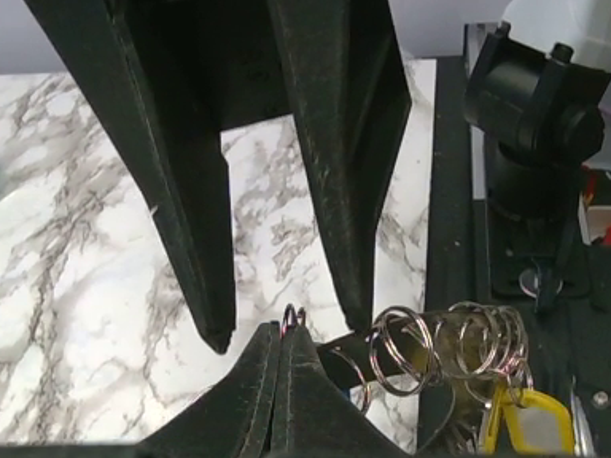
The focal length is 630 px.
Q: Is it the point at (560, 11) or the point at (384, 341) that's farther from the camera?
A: The point at (560, 11)
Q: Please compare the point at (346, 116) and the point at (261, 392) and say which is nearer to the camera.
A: The point at (261, 392)
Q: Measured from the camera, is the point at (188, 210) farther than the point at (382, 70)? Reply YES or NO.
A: NO
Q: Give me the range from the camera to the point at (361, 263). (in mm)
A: Approx. 144 millimetres
